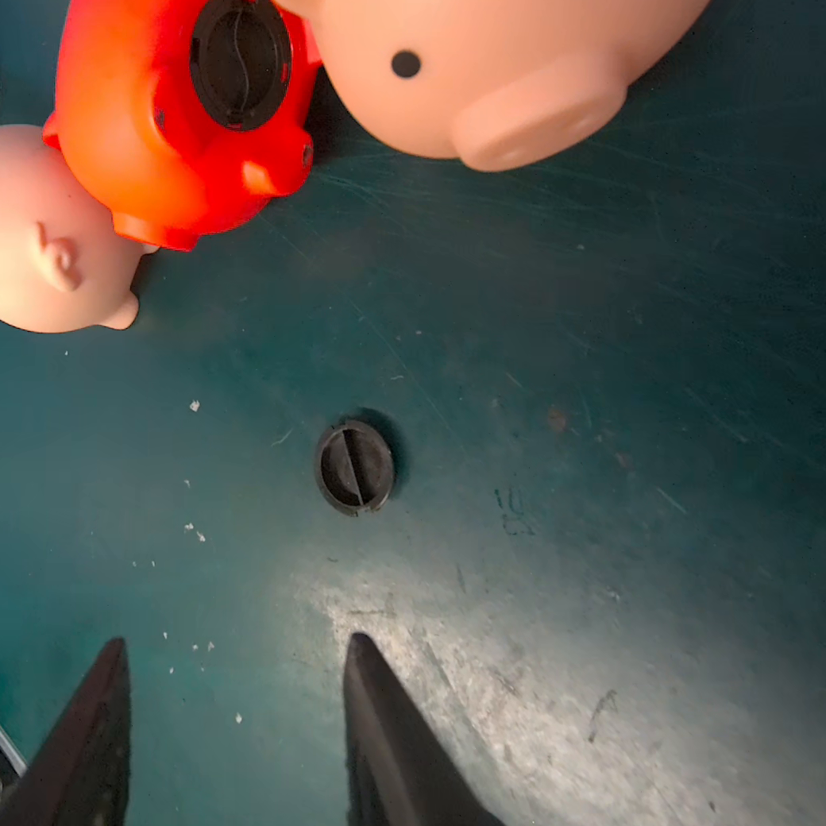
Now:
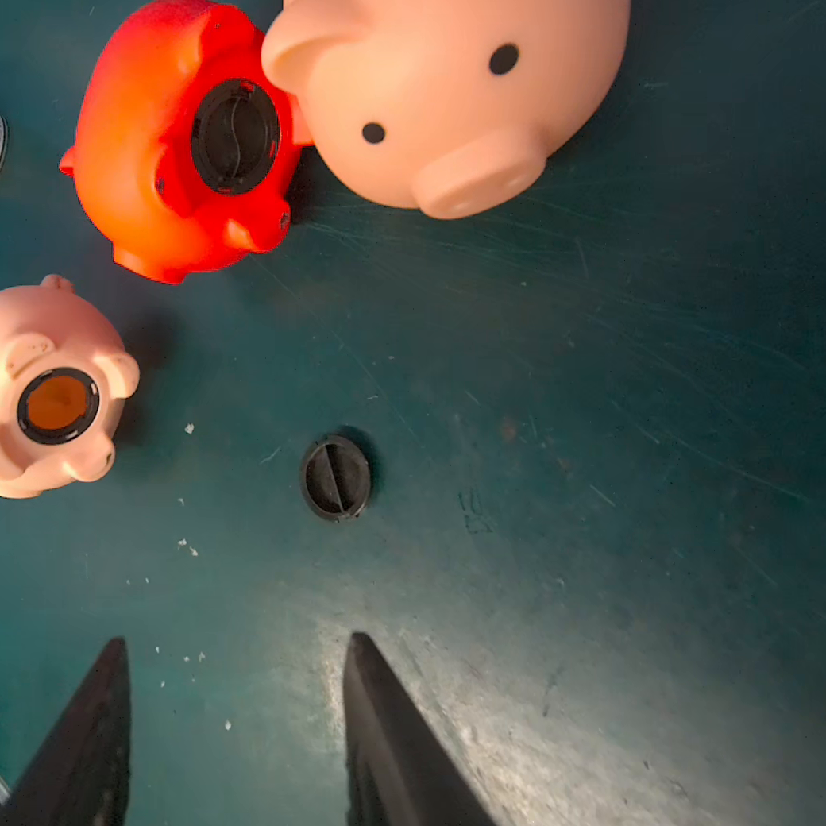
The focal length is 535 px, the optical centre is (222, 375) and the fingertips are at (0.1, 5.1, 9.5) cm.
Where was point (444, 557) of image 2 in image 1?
[477, 560]
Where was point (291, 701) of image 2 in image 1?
[304, 699]
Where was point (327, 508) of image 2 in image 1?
[344, 499]
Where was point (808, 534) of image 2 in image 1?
out of view
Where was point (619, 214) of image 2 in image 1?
[708, 161]
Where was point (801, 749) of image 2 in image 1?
out of view
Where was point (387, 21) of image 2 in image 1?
out of view
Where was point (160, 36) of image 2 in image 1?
out of view
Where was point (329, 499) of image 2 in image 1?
[346, 489]
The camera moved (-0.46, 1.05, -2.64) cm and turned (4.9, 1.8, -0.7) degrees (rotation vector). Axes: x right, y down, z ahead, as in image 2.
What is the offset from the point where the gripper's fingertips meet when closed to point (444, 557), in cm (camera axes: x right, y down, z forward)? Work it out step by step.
In image 1: (477, 560)
Lens distortion: small
With the camera's turn undone = (477, 560) rotated by (-4.9, -1.8, 0.7) degrees = (462, 613)
Parallax in y = 613 − 557 = 56 px
Pixels from centre = 613 − 375 = 238 px
Depth = (focal length × move down − pixels from centre × move ahead) ÷ parallax = (535 × 1.05 − 238 × (-2.64)) ÷ 56 = (561.75 − (-628.32)) ÷ 56 = 1190.07 ÷ 56 = 21.3 cm
Right of the camera ≈ 8.8 cm
Down from the camera ≈ 6.7 cm
From the fingertips = (right, down, depth) − fingertips = (8.8, 6.7, 21.3) − (0.1, 5.1, 9.5) = (8.7, 1.6, 11.8) cm
Between the fingers? no
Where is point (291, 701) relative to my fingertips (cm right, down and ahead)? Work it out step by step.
In image 1: (304, 699)
Lens distortion: small
With the camera's turn undone = (304, 699) rotated by (-4.9, -1.8, 0.7) degrees = (287, 764)
Parallax in y = 764 − 701 = 63 px
Pixels from centre = 764 − 375 = 389 px
Depth = (focal length × move down − pixels from centre × move ahead) ÷ parallax = (535 × 1.05 − 389 × (-2.64)) ÷ 63 = (561.75 − (-1026.96)) ÷ 63 = 1588.71 ÷ 63 = 25.2 cm
Right of the camera ≈ 3.3 cm
Down from the camera ≈ 14.4 cm
From the fingertips = (right, down, depth) − fingertips = (3.3, 14.4, 25.2) − (0.1, 5.1, 9.5) = (3.2, 9.3, 15.7) cm
Between the fingers? no
